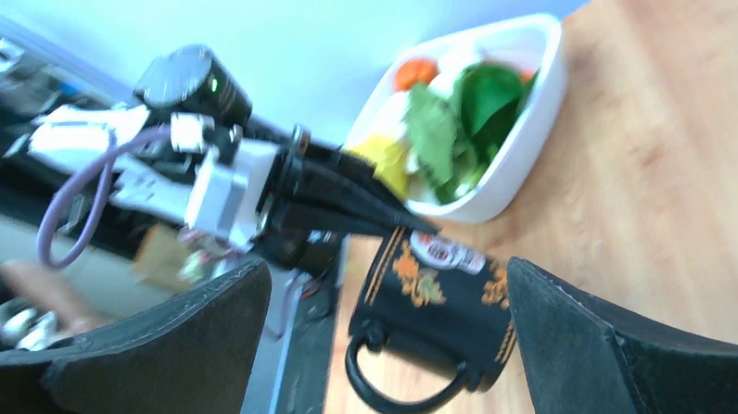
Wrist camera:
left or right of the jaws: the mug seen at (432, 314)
right
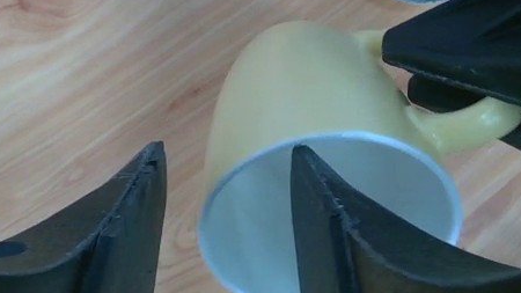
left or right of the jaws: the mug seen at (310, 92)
right
